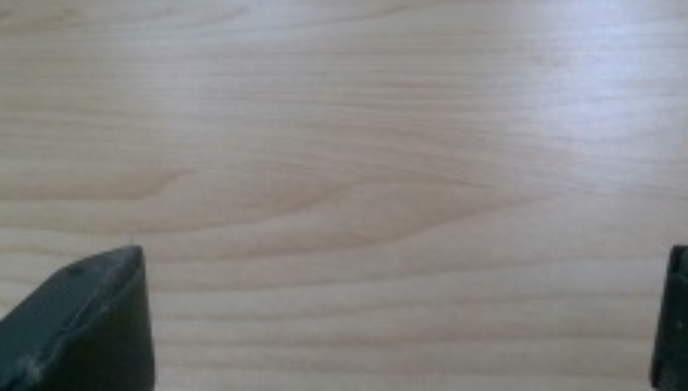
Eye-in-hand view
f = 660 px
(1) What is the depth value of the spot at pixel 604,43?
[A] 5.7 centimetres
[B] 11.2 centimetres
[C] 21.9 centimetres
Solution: [C]
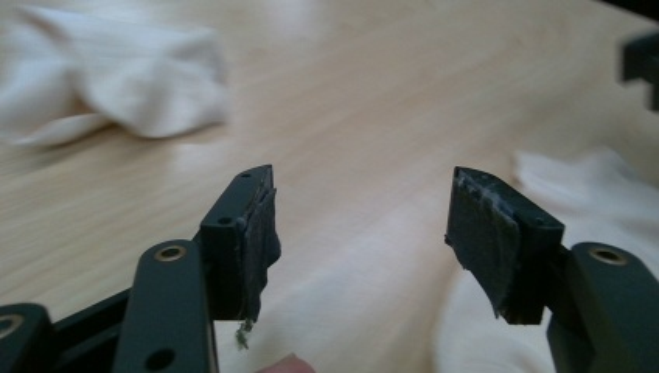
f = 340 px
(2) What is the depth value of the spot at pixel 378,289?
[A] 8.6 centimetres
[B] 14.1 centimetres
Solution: [B]
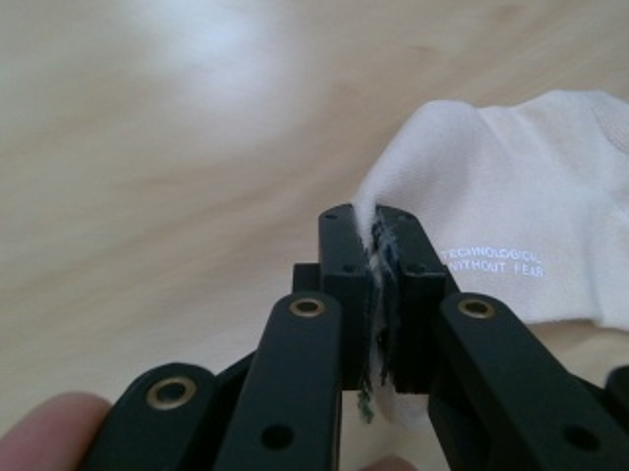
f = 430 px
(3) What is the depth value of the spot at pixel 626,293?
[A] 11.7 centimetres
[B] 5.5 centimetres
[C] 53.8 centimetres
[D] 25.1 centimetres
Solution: [A]
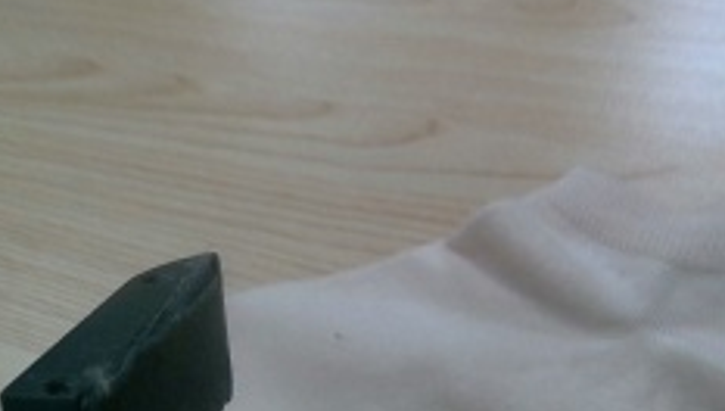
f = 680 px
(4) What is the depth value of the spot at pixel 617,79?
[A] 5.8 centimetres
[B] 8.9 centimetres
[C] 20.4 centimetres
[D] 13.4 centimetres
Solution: [C]
